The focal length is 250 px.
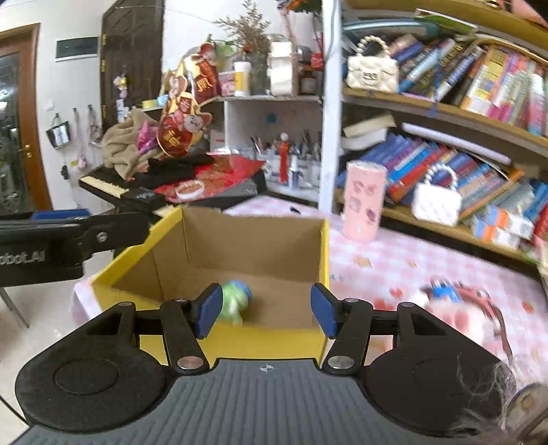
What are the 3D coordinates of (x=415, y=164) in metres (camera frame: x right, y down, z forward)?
(0.388, -0.165, 0.566)

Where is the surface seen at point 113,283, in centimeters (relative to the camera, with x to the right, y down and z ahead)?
(-17.4, 6.3, 25.1)

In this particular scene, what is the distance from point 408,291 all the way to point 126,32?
7.781 ft

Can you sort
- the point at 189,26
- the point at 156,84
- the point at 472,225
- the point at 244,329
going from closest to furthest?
the point at 244,329, the point at 472,225, the point at 189,26, the point at 156,84

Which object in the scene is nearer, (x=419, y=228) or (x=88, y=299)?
(x=88, y=299)

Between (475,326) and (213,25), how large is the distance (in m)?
1.408

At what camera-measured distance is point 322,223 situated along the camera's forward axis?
1.181 feet

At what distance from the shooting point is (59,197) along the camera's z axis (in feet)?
6.001

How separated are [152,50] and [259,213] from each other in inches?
57.98

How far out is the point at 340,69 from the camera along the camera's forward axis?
20.39 inches

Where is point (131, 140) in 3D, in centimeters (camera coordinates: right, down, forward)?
(-62.2, -40.9, 102.3)

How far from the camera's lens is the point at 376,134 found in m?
0.571

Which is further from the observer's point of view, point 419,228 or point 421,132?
point 419,228

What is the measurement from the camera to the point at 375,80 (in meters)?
0.479

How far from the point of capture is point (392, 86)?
468 mm

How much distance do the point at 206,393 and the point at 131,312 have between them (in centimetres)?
4.7

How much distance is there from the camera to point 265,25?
2.184 feet

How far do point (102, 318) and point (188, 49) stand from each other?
4.816 ft

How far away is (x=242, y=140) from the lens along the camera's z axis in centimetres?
91.5

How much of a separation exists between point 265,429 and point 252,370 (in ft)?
0.059

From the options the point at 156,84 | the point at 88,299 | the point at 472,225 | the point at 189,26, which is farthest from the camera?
the point at 156,84

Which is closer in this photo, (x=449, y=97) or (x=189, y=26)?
(x=449, y=97)

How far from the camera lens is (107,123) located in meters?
1.937
